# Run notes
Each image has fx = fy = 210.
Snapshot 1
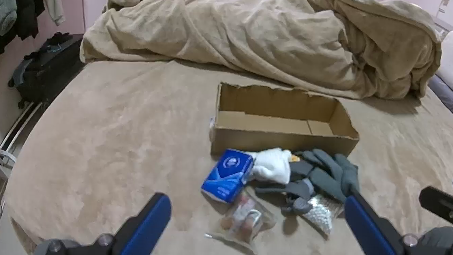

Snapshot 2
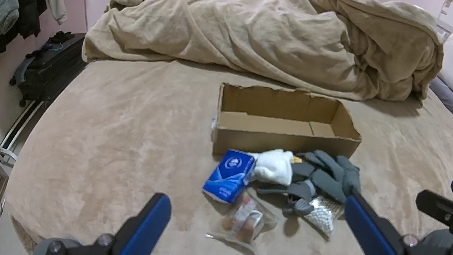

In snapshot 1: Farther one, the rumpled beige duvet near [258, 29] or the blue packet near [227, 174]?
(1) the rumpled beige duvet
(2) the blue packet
(1)
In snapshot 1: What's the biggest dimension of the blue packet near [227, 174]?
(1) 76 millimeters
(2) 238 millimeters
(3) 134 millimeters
(1)
